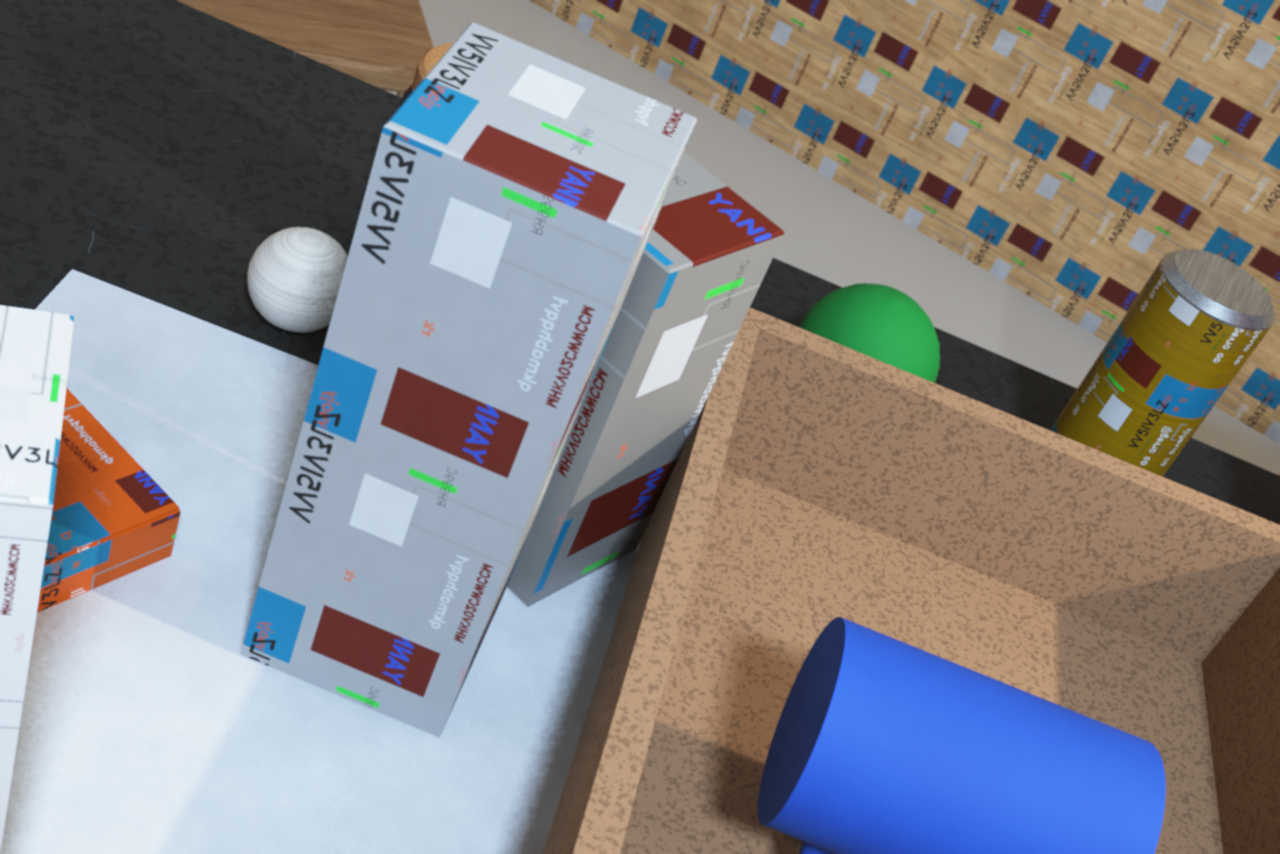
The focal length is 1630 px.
depth reading for the can at [1169, 360]: 68.7cm
closest between the box at [456, 367] and pixel [49, 536]: The box at [456, 367]
the ball at [297, 278] camera depth: 64.4cm
which nearer pixel [716, 168] or pixel [1217, 265]: Pixel [1217, 265]
line length the box at [456, 367] to the can at [1169, 360]: 36.2cm
